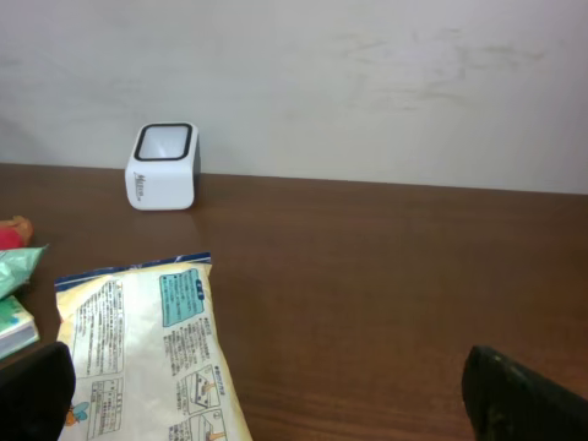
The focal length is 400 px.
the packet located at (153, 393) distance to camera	25.3 cm.
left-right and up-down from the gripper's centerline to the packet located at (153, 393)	7.3 cm left; 13.6 cm down.
